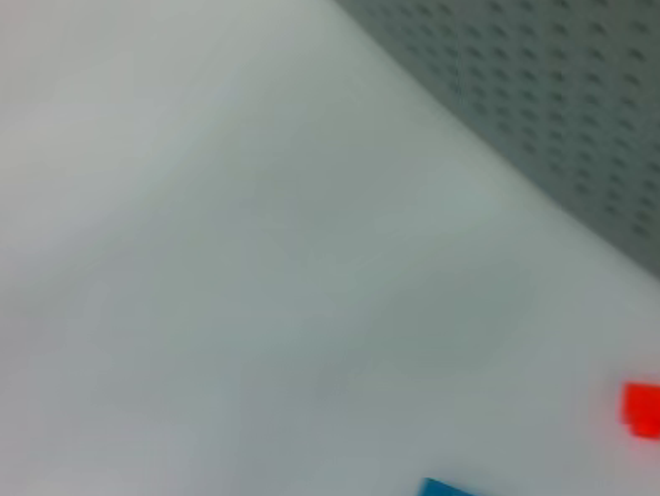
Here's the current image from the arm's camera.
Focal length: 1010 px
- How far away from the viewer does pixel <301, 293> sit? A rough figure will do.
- 34 cm.
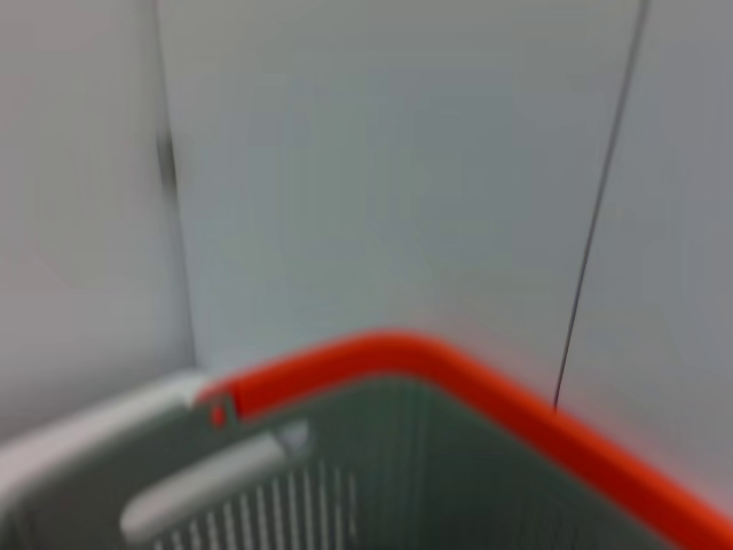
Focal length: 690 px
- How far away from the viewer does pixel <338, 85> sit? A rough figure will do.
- 43 cm.
